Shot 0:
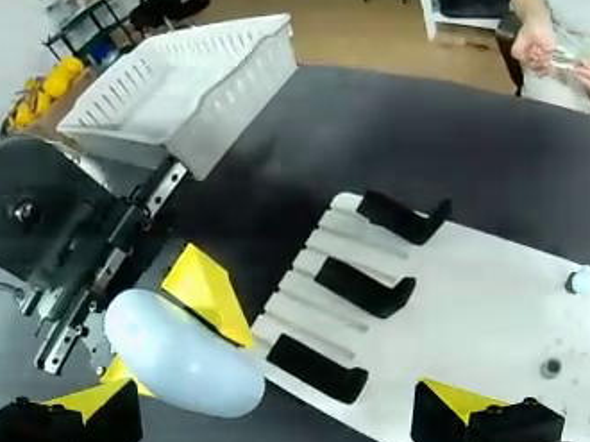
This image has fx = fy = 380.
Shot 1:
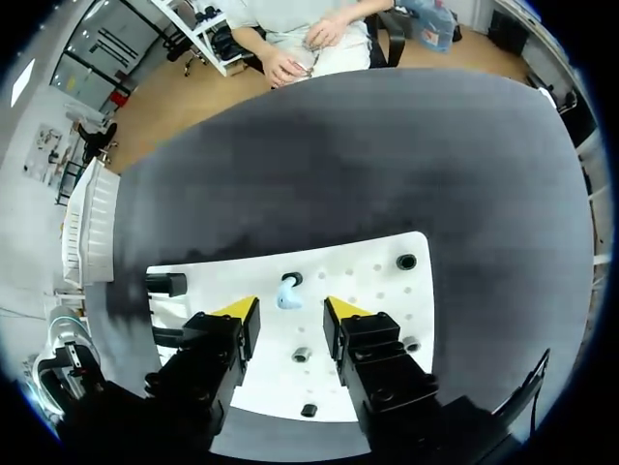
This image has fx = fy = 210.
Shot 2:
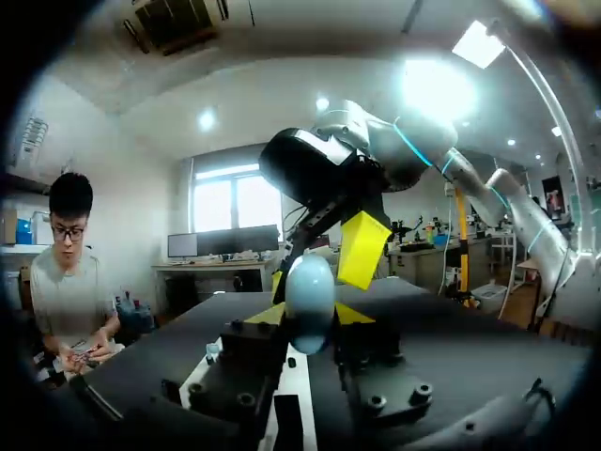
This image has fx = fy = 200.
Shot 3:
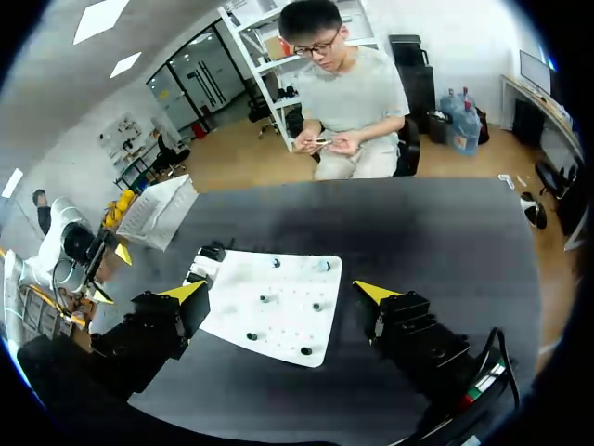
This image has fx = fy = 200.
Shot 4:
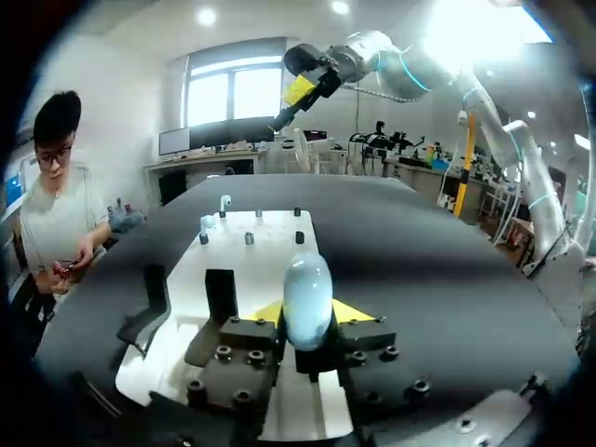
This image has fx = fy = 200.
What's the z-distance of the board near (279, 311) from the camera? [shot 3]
Looks like 25.2 centimetres.
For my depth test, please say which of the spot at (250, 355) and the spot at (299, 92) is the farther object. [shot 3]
The spot at (299, 92) sits farther back.
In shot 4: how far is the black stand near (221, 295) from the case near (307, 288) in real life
Estimated: 6.3 centimetres.
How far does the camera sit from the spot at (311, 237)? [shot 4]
24.1 centimetres, roughly.
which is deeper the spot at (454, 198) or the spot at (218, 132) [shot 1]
The spot at (218, 132) sits farther back.
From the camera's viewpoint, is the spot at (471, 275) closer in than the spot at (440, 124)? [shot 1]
Yes.
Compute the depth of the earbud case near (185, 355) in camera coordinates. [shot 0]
About 9.8 centimetres.
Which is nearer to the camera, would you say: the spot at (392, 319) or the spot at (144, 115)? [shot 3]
The spot at (392, 319) is the nearer one.
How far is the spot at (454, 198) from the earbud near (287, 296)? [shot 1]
About 14.7 centimetres.
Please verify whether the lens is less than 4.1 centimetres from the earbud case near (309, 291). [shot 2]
No.
